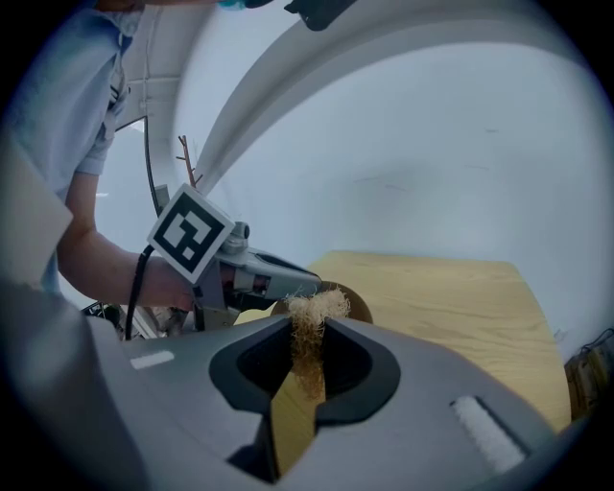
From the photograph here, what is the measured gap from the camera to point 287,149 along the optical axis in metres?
0.493

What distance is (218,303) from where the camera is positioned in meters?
0.113

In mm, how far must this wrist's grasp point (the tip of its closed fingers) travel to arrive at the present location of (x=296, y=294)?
53

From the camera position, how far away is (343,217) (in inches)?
18.61

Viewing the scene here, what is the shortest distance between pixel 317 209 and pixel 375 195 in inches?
8.50

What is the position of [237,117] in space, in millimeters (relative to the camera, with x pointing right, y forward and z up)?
(-336, 516, 596)

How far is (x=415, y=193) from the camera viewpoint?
0.314 m

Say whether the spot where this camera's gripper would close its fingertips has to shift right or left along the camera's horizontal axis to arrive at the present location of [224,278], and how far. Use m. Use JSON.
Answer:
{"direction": "left", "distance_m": 0.074}

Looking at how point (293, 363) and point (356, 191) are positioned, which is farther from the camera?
point (356, 191)

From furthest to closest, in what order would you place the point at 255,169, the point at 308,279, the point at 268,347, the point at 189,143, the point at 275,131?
the point at 189,143
the point at 255,169
the point at 275,131
the point at 308,279
the point at 268,347

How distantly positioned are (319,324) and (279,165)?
603mm

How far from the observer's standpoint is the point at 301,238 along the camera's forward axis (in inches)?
25.05

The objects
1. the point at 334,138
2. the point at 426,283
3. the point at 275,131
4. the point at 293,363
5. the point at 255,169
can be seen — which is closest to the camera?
the point at 293,363

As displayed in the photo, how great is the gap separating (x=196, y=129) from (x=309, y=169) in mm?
912

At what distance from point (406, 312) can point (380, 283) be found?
0.100 m

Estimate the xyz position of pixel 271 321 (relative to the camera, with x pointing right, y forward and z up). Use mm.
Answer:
(-25, 90, -54)

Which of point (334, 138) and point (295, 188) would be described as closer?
point (334, 138)

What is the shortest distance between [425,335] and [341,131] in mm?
511

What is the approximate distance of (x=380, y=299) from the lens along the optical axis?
10.31 inches

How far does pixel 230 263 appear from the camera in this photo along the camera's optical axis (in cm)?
11.7

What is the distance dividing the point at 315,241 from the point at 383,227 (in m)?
0.276

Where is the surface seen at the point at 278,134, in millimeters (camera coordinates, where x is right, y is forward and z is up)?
(-117, 487, 428)

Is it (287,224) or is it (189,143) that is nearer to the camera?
(287,224)

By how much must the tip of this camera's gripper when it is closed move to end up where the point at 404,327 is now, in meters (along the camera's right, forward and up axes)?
(0.160, 0.080, -0.082)

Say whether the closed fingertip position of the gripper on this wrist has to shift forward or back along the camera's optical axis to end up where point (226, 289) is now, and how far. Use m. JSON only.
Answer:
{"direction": "forward", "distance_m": 0.026}

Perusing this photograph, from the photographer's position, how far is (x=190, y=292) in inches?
4.22

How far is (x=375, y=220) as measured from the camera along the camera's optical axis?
41.2 centimetres
